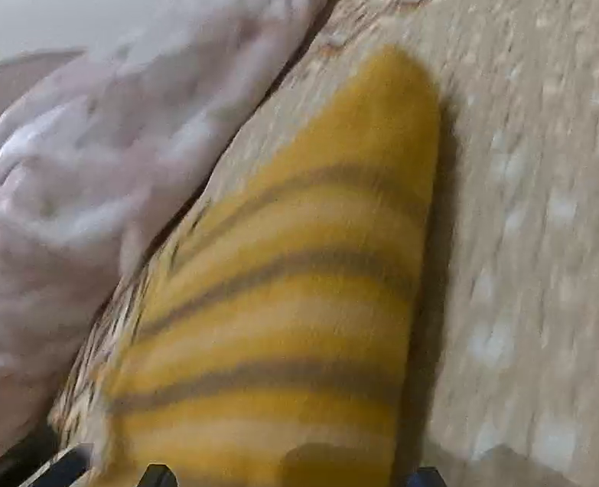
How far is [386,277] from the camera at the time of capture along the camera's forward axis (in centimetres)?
14.9

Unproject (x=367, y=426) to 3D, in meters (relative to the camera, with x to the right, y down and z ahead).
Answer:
(0.019, 0.050, 0.122)

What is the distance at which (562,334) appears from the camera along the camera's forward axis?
0.384ft

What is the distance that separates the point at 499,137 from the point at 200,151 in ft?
1.461

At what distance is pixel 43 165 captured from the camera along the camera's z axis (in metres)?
0.531

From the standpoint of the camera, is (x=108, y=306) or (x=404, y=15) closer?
(x=404, y=15)

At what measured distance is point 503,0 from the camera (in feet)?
0.920

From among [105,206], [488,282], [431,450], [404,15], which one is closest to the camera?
[431,450]

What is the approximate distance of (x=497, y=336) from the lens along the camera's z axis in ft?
0.439

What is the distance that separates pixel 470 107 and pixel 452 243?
92mm

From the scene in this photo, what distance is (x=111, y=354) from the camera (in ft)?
1.337

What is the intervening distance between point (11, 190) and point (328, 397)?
56.2 centimetres

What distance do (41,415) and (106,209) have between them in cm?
31.1

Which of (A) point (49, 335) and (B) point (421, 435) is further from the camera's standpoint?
(A) point (49, 335)

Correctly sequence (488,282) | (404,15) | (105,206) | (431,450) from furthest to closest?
1. (105,206)
2. (404,15)
3. (488,282)
4. (431,450)

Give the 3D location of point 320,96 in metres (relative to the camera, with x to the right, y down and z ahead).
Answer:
(0.020, -0.137, 0.419)

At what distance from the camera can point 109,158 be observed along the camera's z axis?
546 millimetres

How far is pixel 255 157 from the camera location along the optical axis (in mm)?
446

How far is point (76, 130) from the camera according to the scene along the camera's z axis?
1.792 ft

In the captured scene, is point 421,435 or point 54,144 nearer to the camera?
point 421,435

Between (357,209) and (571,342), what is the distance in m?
0.082

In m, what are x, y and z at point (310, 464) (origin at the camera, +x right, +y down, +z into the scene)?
(0.003, 0.058, 0.115)

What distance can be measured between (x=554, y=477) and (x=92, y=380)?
0.423 m
